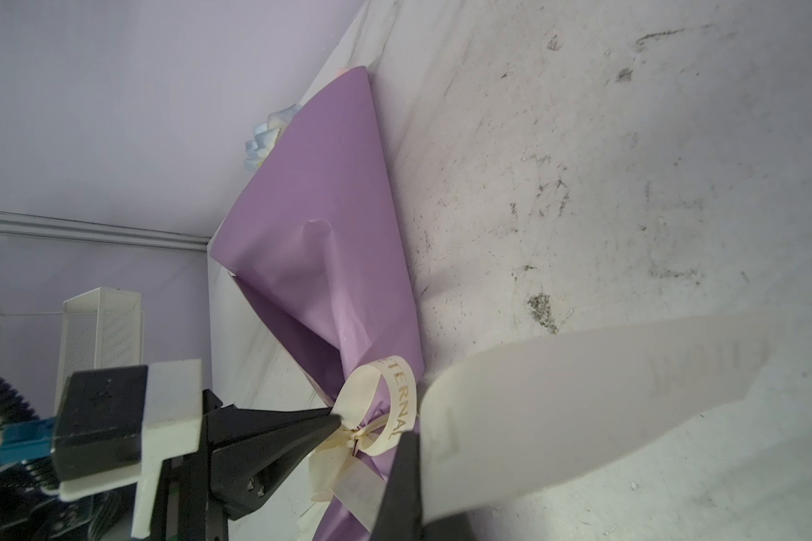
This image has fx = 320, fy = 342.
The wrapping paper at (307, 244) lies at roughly 23 centimetres from the camera.
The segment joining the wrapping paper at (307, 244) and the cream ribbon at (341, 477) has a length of 16 centimetres.
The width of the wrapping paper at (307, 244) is 14 centimetres.
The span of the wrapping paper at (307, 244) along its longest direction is 20 centimetres.
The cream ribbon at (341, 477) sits 22 centimetres from the camera.
